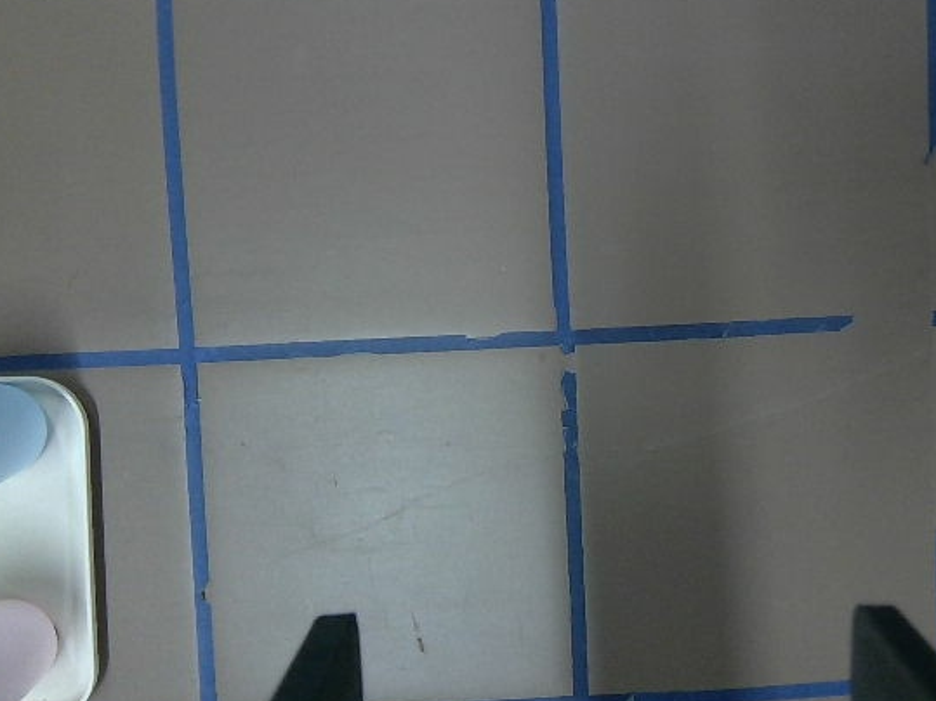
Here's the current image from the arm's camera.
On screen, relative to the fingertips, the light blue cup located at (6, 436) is higher.
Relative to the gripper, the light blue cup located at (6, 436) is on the left.
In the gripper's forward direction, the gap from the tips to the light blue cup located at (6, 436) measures 29 cm.
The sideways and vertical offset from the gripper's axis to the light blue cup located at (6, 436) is 32 cm left and 3 cm down.
